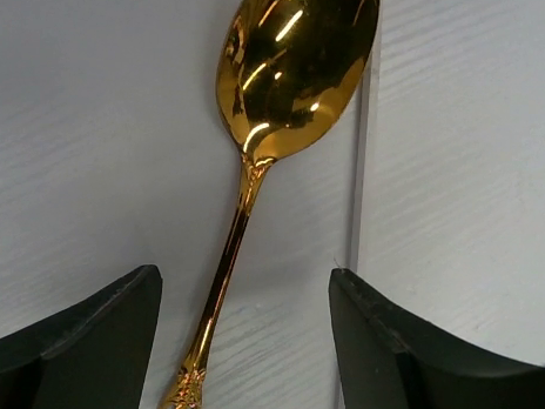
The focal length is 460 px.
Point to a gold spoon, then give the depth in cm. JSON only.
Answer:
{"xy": [295, 47], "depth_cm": 12.7}

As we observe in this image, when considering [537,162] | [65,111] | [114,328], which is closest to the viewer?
[114,328]

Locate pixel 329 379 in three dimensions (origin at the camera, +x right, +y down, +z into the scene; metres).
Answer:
(0.022, 0.067, 0.173)

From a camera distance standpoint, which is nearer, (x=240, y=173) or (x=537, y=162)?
(x=240, y=173)

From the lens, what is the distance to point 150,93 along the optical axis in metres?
0.14

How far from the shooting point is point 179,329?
15.4 centimetres

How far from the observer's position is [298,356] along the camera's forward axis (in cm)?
16.8

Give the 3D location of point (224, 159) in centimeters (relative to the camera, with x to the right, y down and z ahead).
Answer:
(-1.5, -1.4, 14.8)

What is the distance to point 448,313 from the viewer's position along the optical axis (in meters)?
0.18

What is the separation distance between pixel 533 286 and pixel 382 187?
0.08 m

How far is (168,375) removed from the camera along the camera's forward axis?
0.512 ft

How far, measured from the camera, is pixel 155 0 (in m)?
0.13

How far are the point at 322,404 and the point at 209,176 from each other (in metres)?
0.10

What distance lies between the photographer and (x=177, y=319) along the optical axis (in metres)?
0.15

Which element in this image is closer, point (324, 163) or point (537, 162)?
point (324, 163)

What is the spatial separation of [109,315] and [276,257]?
69 millimetres

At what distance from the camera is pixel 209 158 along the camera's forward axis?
0.15 m

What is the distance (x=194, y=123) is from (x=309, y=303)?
7.5 centimetres
